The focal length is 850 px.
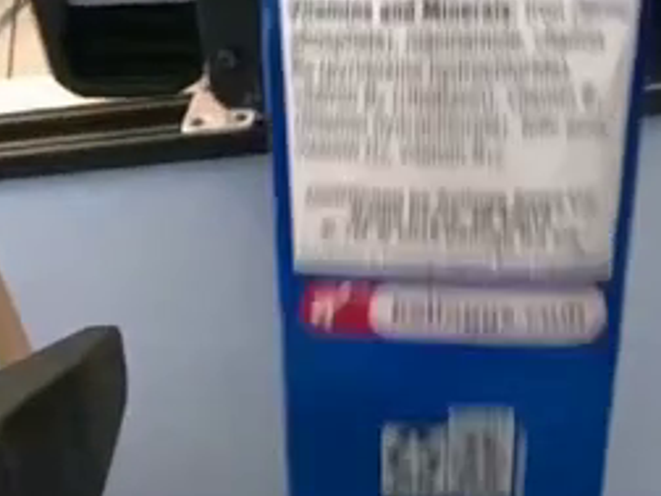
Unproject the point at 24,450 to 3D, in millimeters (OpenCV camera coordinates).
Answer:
(-29, 19, 84)

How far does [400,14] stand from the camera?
0.289 ft

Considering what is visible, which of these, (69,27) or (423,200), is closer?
(423,200)

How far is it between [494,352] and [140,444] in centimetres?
31.4

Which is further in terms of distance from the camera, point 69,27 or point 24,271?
point 24,271

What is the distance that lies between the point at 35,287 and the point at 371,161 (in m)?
0.439

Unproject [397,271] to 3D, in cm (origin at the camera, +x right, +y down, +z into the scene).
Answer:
(0.8, 0.3, 9.9)

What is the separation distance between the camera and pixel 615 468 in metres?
0.340

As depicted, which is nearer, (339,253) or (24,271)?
(339,253)

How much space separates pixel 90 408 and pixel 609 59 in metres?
0.068

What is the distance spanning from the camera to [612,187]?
3.59 inches

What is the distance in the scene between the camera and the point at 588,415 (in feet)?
0.336

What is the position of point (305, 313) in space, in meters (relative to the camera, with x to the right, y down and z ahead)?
(-0.003, 0.008, 0.103)

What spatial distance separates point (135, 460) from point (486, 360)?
309 mm

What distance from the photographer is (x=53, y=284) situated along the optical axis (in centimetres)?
49.7

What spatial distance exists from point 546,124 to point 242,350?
1.151 feet

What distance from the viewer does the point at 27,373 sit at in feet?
0.298

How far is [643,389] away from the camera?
371mm

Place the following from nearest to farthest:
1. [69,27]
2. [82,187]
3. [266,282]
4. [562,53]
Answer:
[562,53], [69,27], [266,282], [82,187]

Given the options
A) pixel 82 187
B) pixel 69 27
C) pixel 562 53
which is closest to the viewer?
pixel 562 53

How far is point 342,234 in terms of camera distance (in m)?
0.098

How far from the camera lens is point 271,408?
1.293 feet

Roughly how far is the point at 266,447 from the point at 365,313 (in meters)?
0.287
